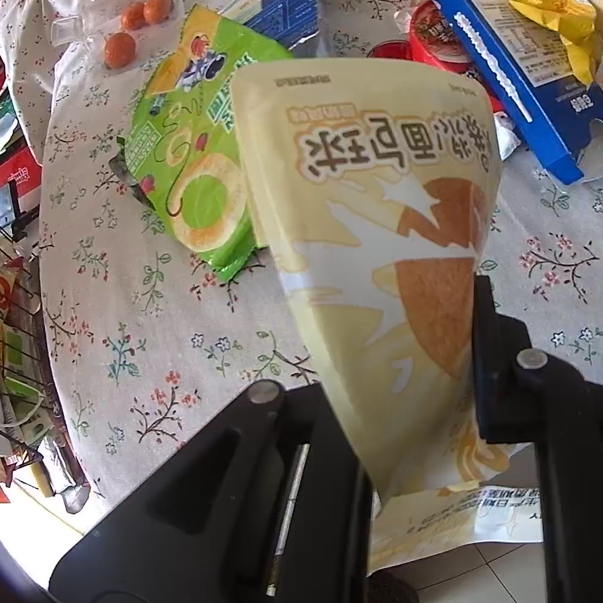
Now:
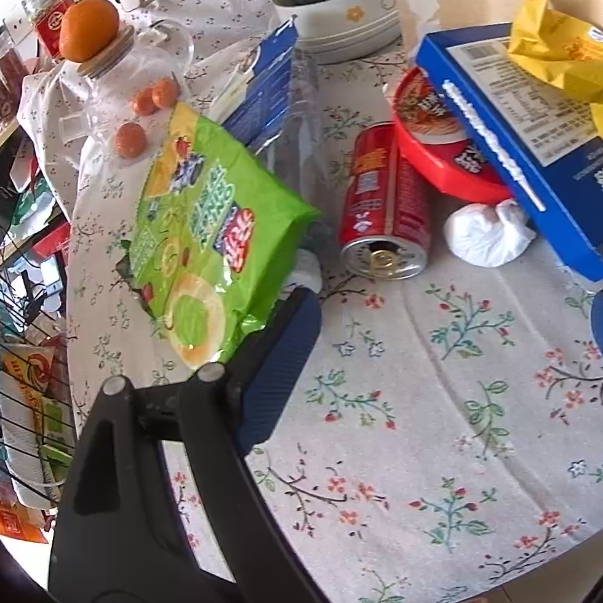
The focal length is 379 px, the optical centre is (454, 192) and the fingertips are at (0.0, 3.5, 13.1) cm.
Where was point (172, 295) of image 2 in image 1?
[181, 180]
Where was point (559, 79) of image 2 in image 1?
[553, 23]
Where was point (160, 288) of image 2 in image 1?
[163, 178]
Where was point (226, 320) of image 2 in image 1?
[247, 196]
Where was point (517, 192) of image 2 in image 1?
[509, 105]
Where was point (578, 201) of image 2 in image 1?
[558, 117]
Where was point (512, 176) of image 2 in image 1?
[506, 92]
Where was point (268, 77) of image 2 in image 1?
out of view
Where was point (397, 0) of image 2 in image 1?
out of view
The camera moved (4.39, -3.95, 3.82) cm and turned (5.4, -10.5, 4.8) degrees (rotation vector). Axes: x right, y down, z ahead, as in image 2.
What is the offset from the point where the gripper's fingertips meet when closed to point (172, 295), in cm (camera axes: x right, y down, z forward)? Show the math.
Same point in image 1: (181, 180)
Lens distortion: too large to triangulate
Depth by eye ≈ 18.4 cm
Right of the camera ≈ -17.9 cm
Down from the camera ≈ 6.5 cm
Offset = (right, down, depth) - fingertips = (-17.9, 6.5, 18.4) - (0.0, 3.5, 13.1) = (-17.9, 3.0, 5.3) cm
If I closed now, would that point be between the fingertips? no
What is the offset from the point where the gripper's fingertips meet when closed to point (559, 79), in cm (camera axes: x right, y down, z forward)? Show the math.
Same point in image 1: (553, 23)
Lens distortion: too large to triangulate
Depth by eye ≈ 17.6 cm
Right of the camera ≈ 5.1 cm
Down from the camera ≈ -5.5 cm
Offset = (right, down, depth) - fingertips = (5.1, -5.5, 17.6) - (0.0, 3.5, 13.1) = (5.1, -9.0, 4.5) cm
If I closed now, would that point be between the fingertips? no
